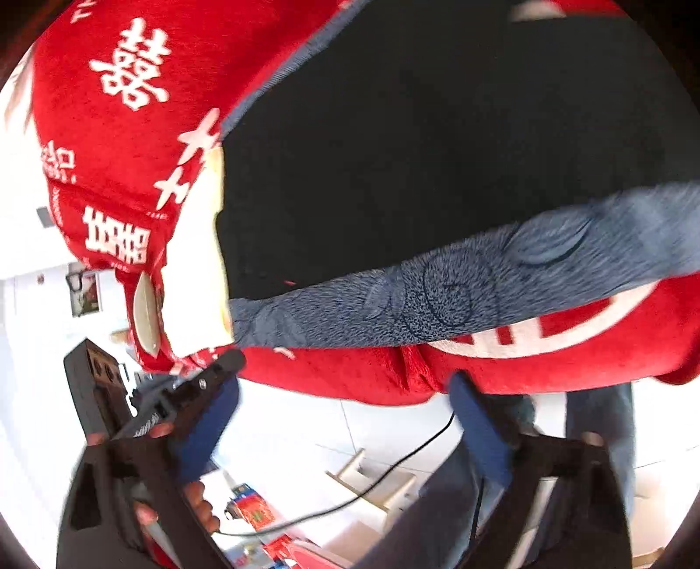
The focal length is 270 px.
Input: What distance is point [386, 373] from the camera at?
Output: 9.4 inches
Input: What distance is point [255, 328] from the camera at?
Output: 11.8 inches
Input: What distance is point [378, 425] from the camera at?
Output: 34.8 inches
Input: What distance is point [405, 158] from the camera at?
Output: 5.6 inches
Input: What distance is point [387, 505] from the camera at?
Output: 28.7 inches
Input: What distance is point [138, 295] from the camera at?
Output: 39.5 inches
